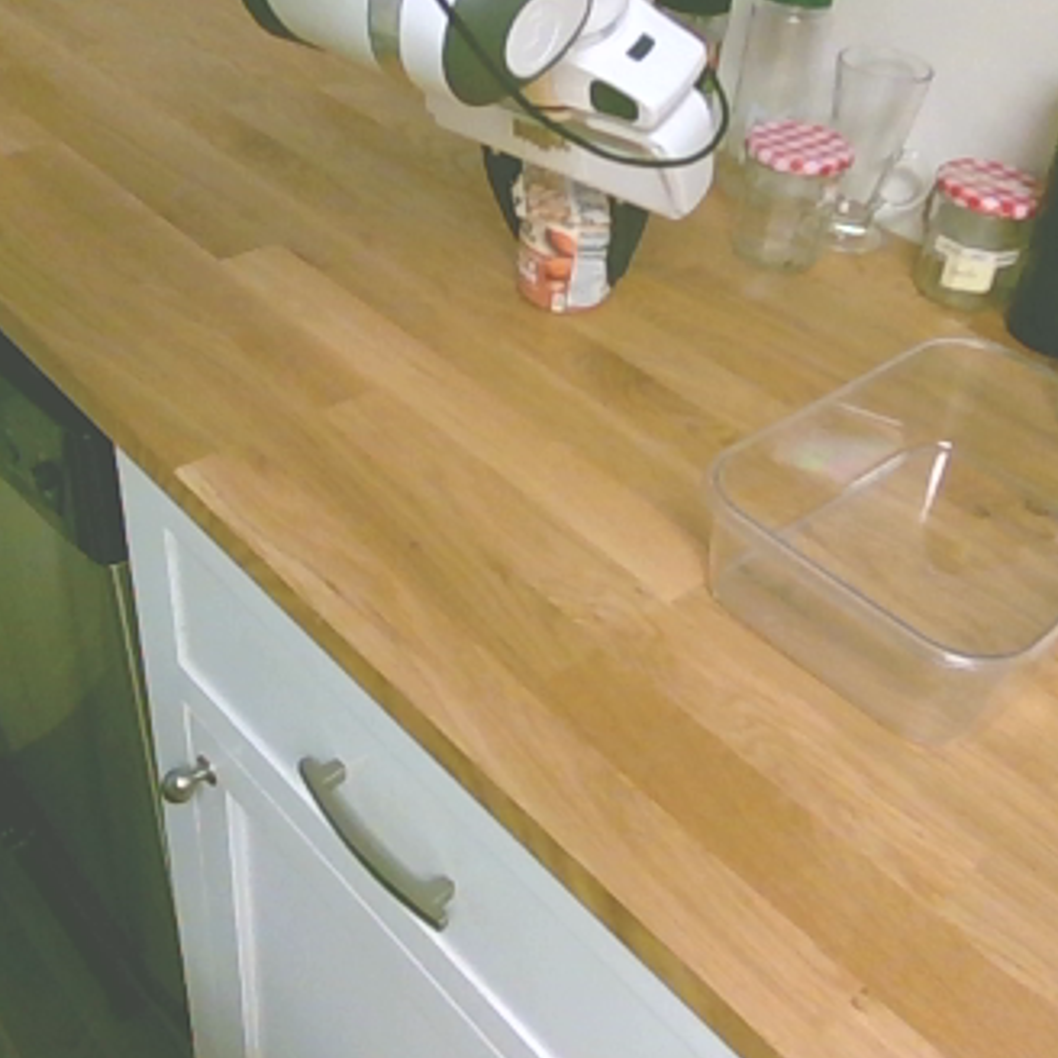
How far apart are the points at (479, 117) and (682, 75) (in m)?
0.157
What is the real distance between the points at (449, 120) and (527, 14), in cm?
23.7
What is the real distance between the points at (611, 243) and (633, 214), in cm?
4.0
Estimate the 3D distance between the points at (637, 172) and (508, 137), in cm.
9.7
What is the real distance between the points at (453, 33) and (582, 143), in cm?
19.4
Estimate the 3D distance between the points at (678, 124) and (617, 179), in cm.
6.5
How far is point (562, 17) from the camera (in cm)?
63.3
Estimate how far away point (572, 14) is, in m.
0.637
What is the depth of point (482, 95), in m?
0.630
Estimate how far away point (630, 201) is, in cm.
80.6
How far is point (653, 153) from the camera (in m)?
0.748
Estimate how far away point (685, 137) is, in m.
0.737
